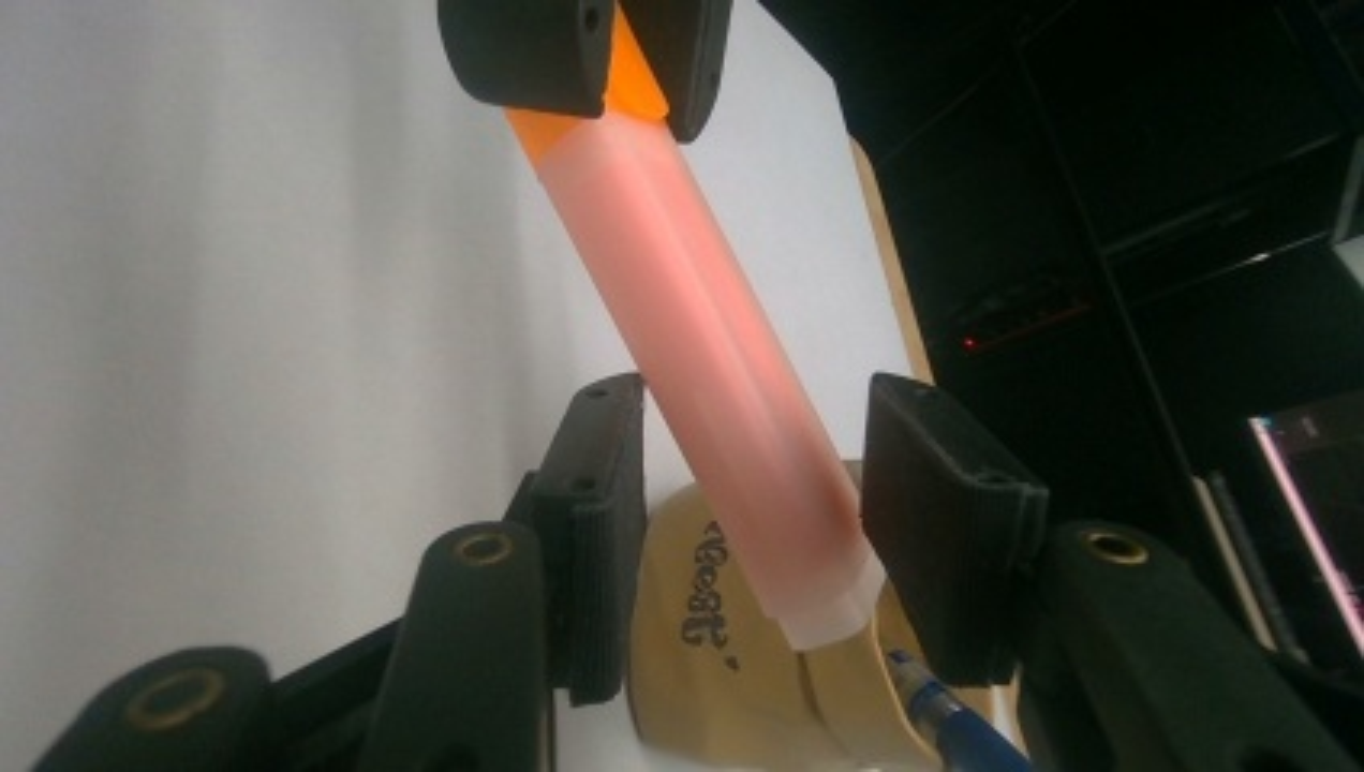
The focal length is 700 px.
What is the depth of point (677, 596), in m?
0.181
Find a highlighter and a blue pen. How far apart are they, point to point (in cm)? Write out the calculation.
Highlighter: pixel (609, 162), depth ≈ 9.6 cm
Blue pen: pixel (960, 731), depth ≈ 14.7 cm
Difference in the image plane ≈ 12.4 cm
Depth difference = 14.7 - 9.6 = 5.1 cm
Straight-line distance = √(difference in the image plane² + depth difference²) = √(12.4² + 5.1²) = 13.4 cm
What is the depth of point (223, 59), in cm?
15.7
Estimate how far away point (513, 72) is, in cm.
9.2
